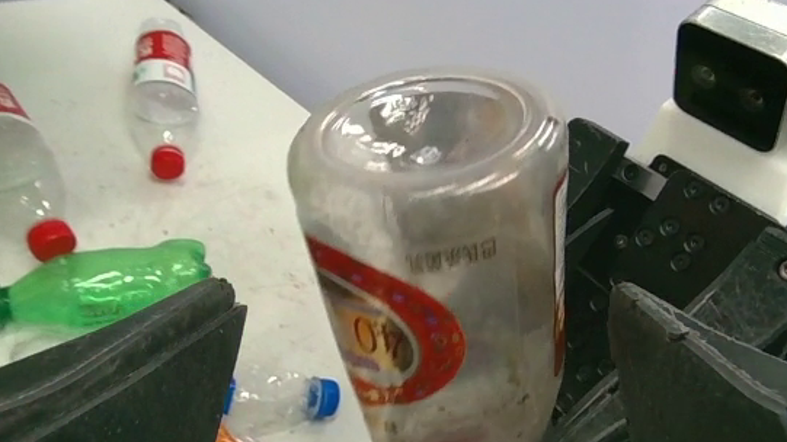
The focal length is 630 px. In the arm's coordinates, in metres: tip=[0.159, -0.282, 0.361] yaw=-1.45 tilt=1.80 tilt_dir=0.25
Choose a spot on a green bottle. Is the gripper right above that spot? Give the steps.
Green bottle: at (92, 287)
Where the gripper would land: (420, 292)
Error right in the picture ≈ -0.124 m
Error up in the picture ≈ 0.223 m
Picture right, in the arm's axes = (cos(yaw), sin(yaw)) = (cos(-1.45), sin(-1.45)) = (0.121, -0.993)
Picture up, in the arm's axes = (-sin(yaw), cos(yaw)) = (0.993, 0.121)
Move = error right * picture right + error up * picture up = -0.124 * (0.121, -0.993) + 0.223 * (0.993, 0.121) = (0.206, 0.150) m
Target = tip + move = (0.159, -0.282) + (0.206, 0.150) = (0.365, -0.132) m
Length of the move = sqrt(0.206^2 + 0.150^2) = 0.255 m
Lined up (within 0.02 m)? 0.255 >= 0.02, so no
